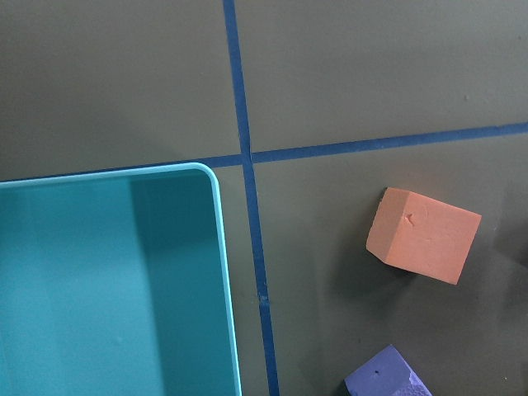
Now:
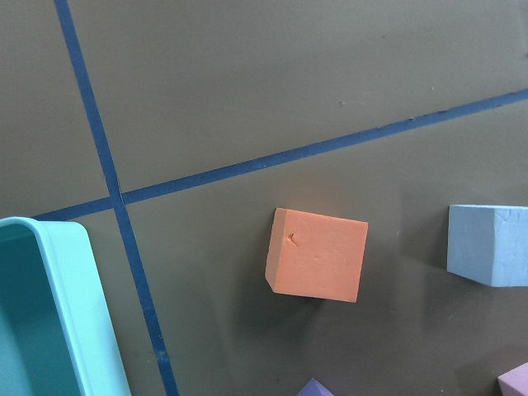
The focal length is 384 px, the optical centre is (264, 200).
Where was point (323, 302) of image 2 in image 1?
[414, 279]
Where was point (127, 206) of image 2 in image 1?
[254, 165]
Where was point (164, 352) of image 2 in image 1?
[266, 297]
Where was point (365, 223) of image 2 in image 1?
[479, 216]
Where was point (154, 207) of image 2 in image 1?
[278, 169]
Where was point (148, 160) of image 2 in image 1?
[279, 126]
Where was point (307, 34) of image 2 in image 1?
[446, 25]
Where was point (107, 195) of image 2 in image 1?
[239, 152]
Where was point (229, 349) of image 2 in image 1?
[322, 305]
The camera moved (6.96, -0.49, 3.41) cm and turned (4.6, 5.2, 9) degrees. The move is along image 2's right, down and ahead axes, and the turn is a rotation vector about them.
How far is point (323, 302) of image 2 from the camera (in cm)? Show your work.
Same point in image 1: (414, 279)
Lens distortion: small
Corrected for the turn = (414, 279) rotated by (-4.6, -5.2, -9) degrees = (390, 287)
Parallax in x = 390 − 323 = 67 px
Pixels from centre = 390 − 264 = 126 px
Depth = (focal length × move right − pixels from centre × move ahead) ÷ parallax = (384 × 6.96 − 126 × 3.41) ÷ 67 = (2672.64 − 429.66) ÷ 67 = 2242.98 ÷ 67 = 33.5 cm
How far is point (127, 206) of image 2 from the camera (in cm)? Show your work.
Same point in image 1: (254, 165)
Lens distortion: small
Corrected for the turn = (254, 165) rotated by (-4.6, -5.2, -9) degrees = (216, 200)
Parallax in x = 216 − 127 = 89 px
Pixels from centre = 216 − 264 = -48 px
Depth = (focal length × move right − pixels from centre × move ahead) ÷ parallax = (384 × 6.96 − (-48) × 3.41) ÷ 89 = (2672.64 − (-163.68)) ÷ 89 = 2836.32 ÷ 89 = 31.9 cm
